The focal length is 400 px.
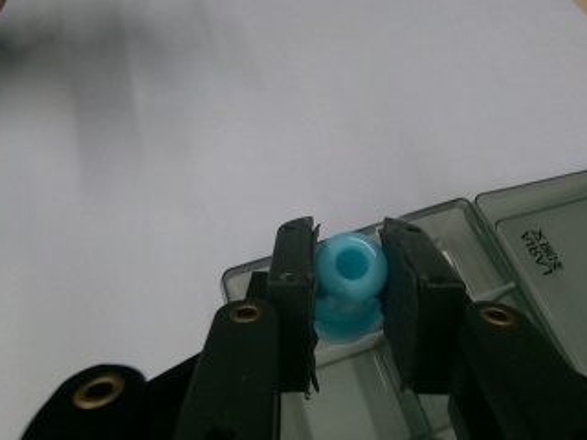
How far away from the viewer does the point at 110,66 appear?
312 mm

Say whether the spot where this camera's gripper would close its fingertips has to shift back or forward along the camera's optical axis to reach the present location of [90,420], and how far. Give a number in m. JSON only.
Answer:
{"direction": "back", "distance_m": 0.059}

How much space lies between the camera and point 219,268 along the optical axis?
23.3 cm

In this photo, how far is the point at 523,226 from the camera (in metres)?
0.220

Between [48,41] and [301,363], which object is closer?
[301,363]

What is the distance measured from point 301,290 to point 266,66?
10.58 inches

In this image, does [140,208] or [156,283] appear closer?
[156,283]

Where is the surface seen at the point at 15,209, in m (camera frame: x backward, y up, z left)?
(-0.256, 0.006, 0.175)

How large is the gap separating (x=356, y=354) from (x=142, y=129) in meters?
0.207

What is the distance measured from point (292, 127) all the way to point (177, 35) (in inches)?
5.33

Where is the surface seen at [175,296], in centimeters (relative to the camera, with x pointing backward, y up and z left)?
(-22.6, -4.3, 6.6)

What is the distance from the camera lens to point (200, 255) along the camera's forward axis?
0.237m

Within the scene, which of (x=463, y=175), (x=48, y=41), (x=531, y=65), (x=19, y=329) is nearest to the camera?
(x=19, y=329)

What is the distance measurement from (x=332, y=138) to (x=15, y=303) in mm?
215

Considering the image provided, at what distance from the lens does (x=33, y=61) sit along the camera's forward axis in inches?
12.46

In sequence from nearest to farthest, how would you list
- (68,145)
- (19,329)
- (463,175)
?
1. (19,329)
2. (463,175)
3. (68,145)

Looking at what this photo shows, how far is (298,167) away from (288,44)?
119 millimetres

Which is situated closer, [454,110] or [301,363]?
[301,363]

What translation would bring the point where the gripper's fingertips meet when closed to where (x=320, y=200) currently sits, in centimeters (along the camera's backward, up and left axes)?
(-13.9, 1.9, -0.4)

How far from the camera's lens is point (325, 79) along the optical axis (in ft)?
0.982

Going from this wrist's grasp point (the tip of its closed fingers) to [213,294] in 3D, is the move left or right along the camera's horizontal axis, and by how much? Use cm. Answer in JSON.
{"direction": "left", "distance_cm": 5.7}

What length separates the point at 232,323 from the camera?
0.219 feet

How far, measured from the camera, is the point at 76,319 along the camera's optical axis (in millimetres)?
222

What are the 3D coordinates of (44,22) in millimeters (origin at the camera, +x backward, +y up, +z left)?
(-337, 164, 207)

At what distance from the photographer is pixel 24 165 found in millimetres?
271

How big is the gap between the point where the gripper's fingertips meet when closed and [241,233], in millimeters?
138

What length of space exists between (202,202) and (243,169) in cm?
3.4
